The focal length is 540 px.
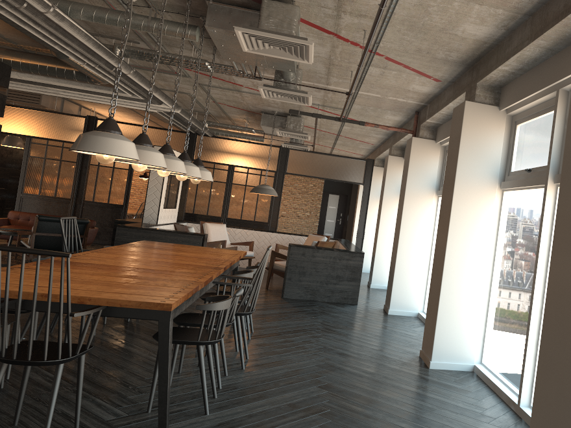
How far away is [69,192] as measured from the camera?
46.0 feet

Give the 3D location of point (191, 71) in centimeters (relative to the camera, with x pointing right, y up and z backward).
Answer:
(-126, 200, -824)

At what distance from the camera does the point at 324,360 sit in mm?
5197

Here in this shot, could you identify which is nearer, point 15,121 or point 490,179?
point 490,179

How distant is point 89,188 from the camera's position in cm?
1400

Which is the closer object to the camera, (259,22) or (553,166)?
(553,166)

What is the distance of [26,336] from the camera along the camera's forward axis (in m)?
5.45

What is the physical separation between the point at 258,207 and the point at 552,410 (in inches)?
454

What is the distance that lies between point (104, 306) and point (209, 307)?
610 millimetres

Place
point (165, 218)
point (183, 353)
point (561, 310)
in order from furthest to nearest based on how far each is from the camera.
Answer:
point (165, 218)
point (183, 353)
point (561, 310)

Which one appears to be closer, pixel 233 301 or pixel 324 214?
pixel 233 301

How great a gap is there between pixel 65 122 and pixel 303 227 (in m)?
7.15

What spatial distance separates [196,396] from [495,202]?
316 cm

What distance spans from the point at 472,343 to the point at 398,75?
3195 millimetres

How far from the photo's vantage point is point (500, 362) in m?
4.66

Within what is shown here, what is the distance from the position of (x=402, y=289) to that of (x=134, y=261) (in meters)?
4.20

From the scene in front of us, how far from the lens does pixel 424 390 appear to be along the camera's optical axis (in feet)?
14.6

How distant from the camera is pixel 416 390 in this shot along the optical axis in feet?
14.6

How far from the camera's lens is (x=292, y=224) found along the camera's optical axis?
17542mm

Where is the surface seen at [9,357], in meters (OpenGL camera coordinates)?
(-1.32, -0.72, -3.20)

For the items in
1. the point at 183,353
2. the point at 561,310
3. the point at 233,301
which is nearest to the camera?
the point at 561,310

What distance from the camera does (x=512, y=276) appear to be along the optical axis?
15.2 ft

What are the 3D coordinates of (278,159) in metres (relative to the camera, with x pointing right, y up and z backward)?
(-0.13, 1.23, -12.74)
